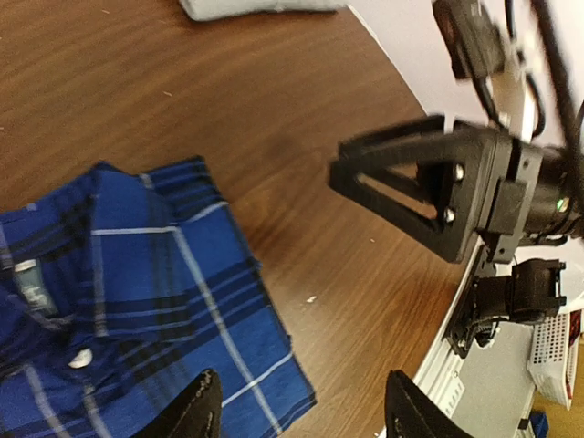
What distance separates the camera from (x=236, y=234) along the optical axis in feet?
0.709

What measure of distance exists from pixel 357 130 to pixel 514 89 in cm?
23.2

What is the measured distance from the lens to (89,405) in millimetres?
128

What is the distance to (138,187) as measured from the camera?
18.1 cm

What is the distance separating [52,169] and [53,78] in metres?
0.084

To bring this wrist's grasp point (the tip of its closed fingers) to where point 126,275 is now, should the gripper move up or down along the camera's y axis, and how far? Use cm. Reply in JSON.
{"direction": "up", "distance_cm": 2.5}

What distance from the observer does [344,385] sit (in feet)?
0.899

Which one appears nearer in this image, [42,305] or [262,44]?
[42,305]

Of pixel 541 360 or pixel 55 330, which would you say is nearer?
pixel 55 330

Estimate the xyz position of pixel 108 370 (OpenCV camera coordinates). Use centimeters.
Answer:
(-11.2, 8.3, 14.2)

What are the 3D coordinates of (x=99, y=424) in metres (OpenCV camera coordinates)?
(-0.116, 0.114, 0.127)

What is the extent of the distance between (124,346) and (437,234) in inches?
7.19

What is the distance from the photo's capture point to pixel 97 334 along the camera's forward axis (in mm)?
140

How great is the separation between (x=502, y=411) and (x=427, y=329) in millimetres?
364

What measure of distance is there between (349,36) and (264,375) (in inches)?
17.20

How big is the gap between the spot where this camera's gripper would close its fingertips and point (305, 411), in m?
0.164

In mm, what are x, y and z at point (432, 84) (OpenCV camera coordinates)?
(222, -240, 440)

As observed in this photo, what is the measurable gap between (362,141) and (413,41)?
0.349 m

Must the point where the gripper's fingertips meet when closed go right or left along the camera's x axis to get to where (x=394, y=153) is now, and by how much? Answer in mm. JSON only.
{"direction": "right", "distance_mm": 43}

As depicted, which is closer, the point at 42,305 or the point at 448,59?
the point at 42,305

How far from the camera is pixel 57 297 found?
0.449 feet

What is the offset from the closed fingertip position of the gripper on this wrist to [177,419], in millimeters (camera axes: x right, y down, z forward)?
(-31, -6, -31)

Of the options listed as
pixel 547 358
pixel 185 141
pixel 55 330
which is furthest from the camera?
pixel 547 358

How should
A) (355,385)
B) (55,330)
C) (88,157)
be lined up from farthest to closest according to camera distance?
(355,385) → (88,157) → (55,330)

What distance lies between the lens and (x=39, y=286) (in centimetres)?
13.1

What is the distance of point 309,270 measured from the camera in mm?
277

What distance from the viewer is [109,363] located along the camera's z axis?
0.144m
